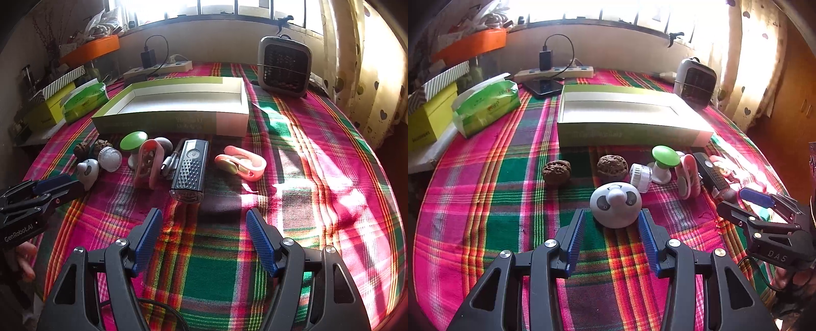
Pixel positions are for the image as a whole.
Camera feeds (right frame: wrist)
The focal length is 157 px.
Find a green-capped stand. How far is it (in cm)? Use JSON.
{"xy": [665, 156], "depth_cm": 15.9}
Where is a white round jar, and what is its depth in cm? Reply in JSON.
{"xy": [640, 176], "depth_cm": 14.6}
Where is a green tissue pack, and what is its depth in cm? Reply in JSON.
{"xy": [487, 106], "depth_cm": 19.0}
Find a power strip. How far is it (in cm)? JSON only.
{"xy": [554, 72], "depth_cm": 37.5}
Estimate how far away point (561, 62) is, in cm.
47.4
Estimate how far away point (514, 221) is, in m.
0.118
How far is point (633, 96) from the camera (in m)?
0.293
